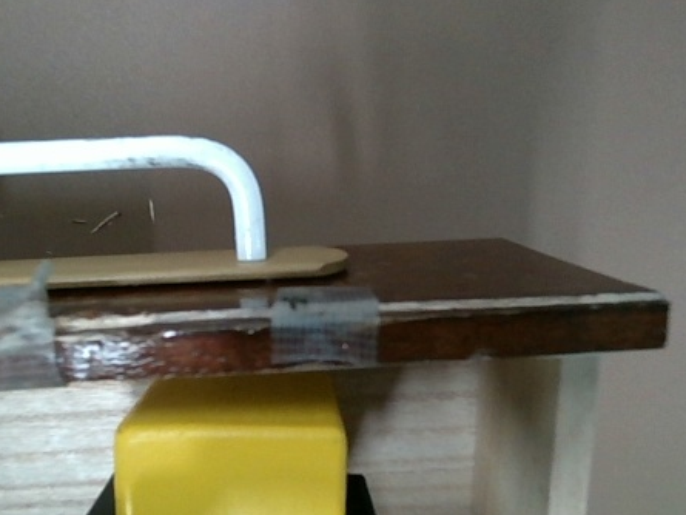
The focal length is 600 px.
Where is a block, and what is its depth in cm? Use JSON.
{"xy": [232, 463], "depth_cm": 12.5}
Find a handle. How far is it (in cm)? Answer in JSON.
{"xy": [159, 151], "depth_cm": 13.7}
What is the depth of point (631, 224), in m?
0.31
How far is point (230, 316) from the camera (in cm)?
11.4
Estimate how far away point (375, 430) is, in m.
0.19
